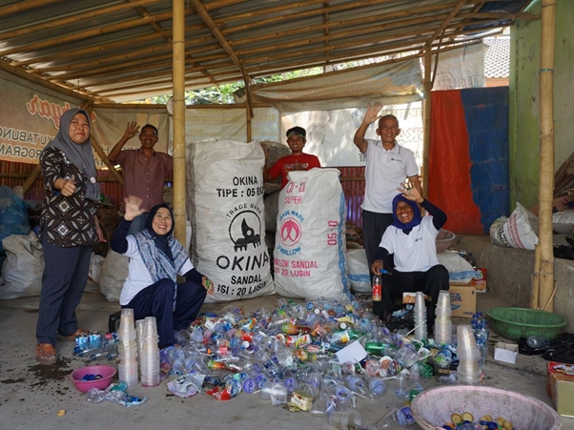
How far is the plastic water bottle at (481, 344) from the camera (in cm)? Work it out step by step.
Edge pixels: (475, 324), (484, 365)
True span ≈ 24.0 cm
Apparent span = sqrt((484 - 475)^2 + (365 - 324)^2) = 42 px
Focal length ≈ 490 px
Distance = focal length * true span / apparent span = 490 * 24.0 / 42 = 280.0 cm
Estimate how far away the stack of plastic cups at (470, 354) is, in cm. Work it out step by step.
Edge pixels: (468, 324), (469, 384)
True span ≈ 28.1 cm
Apparent span = sqrt((469 - 468)^2 + (384 - 324)^2) = 60 px
Distance = focal length * true span / apparent span = 490 * 28.1 / 60 = 229.5 cm
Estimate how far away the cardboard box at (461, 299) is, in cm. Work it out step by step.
Edge pixels: (463, 285), (463, 318)
True span ≈ 25.0 cm
Apparent span = 318 - 285 = 33 px
Distance = focal length * true span / apparent span = 490 * 25.0 / 33 = 371.2 cm
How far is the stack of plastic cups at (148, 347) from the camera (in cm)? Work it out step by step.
Edge pixels: (149, 316), (149, 386)
True span ≈ 35.6 cm
Apparent span = 386 - 316 = 70 px
Distance = focal length * true span / apparent span = 490 * 35.6 / 70 = 249.2 cm
